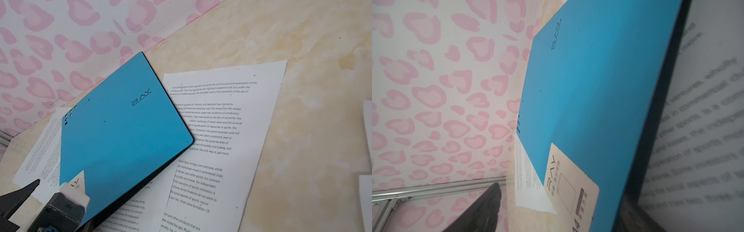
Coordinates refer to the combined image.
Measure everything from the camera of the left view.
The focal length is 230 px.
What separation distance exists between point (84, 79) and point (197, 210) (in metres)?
0.503

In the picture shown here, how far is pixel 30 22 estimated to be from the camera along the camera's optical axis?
511 millimetres

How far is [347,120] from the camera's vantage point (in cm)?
20.9

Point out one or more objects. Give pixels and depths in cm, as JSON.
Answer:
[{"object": "folder", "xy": [120, 144], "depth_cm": 35.9}, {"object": "file", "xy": [198, 190], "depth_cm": 25.2}]

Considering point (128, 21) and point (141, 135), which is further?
point (128, 21)

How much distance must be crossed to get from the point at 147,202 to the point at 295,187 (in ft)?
0.566

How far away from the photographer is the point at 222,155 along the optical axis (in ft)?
0.857

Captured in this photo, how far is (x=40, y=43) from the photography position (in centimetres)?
54.4

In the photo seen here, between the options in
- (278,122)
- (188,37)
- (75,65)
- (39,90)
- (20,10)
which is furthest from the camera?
(39,90)

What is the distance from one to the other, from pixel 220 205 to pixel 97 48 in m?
0.467

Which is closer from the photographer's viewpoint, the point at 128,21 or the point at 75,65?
the point at 128,21

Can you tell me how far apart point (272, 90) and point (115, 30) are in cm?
38.7

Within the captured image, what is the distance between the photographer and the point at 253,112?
0.886ft

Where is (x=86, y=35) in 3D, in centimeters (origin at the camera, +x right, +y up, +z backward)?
(-22.4, 16.7, -53.3)

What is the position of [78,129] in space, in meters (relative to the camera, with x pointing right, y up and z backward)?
(-0.216, -0.027, -0.460)

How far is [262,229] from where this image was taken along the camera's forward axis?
19.6 cm

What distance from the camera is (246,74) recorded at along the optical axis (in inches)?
12.22

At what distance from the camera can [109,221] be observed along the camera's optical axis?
29.9cm
